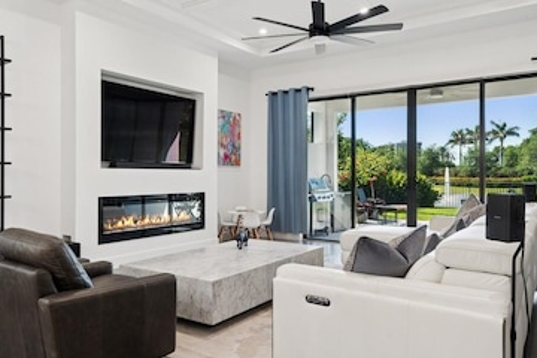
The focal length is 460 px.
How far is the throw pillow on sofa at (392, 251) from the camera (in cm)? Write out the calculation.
Edges: (344, 263), (424, 250)
Real size ~ 38.9 cm
Size in pixels = sqrt((424 - 344)**2 + (263 - 250)**2) = 81 px
Depth = focal length * real size / size in pixels = 460 * 38.9 / 81 = 220.9 cm
